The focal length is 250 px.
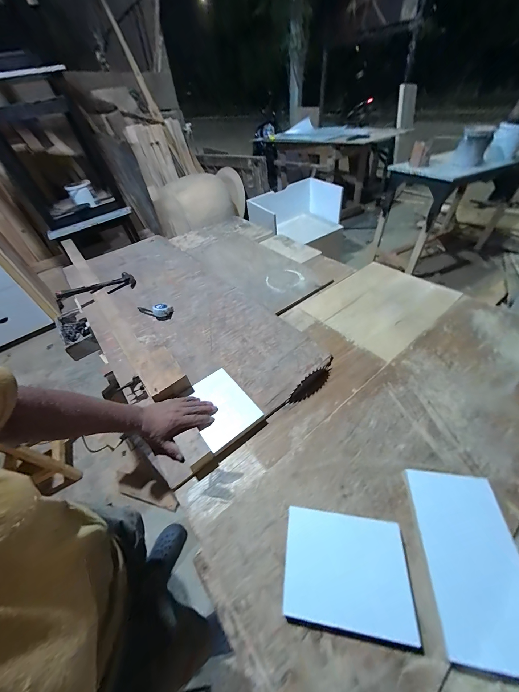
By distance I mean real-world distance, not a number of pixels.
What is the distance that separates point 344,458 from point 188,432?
329 mm

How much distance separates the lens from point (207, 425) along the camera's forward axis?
559 mm

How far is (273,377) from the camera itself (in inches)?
26.00

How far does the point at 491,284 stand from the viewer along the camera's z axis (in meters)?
1.991

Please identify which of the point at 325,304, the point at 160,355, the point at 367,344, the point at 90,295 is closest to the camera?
the point at 160,355

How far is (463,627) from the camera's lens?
1.085ft

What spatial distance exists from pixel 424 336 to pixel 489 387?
193 mm

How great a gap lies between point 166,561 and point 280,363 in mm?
1042

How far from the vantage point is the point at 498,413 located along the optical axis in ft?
1.792

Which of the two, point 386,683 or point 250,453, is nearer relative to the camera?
point 386,683

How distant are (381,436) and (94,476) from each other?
160.4 centimetres

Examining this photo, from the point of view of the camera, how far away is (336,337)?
75.1 centimetres

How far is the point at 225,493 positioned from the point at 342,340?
502 millimetres

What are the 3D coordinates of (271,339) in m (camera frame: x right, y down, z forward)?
(0.036, -0.020, 0.762)

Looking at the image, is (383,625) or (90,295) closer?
(383,625)

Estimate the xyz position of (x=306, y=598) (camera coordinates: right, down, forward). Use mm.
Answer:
(69, 367, 366)

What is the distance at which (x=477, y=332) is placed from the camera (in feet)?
2.350

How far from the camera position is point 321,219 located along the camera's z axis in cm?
223.1

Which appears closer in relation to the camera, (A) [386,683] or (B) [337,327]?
(A) [386,683]

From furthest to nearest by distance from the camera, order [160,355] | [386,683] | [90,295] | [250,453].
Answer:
[90,295]
[160,355]
[250,453]
[386,683]

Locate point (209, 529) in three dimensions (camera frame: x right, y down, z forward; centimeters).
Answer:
(-8.8, 32.7, 45.0)

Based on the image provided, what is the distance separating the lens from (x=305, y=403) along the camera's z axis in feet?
1.995

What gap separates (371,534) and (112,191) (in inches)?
116.00
